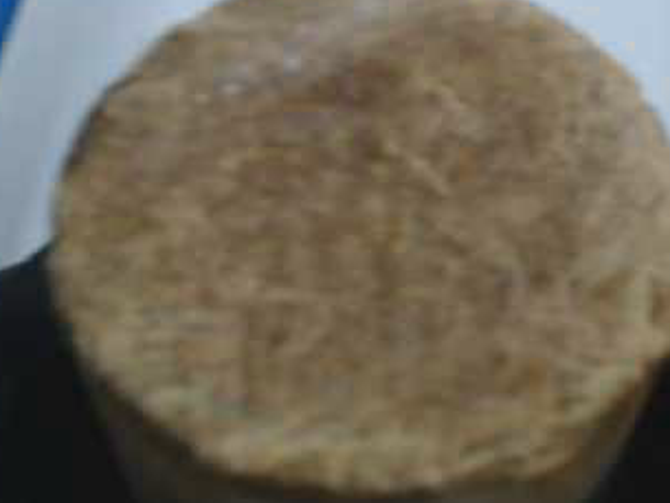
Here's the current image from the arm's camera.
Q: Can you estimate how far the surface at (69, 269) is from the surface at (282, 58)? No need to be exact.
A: Estimated: 2cm.
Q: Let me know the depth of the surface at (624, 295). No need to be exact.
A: Its depth is about 8cm.
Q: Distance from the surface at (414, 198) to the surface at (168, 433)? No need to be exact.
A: approx 2cm
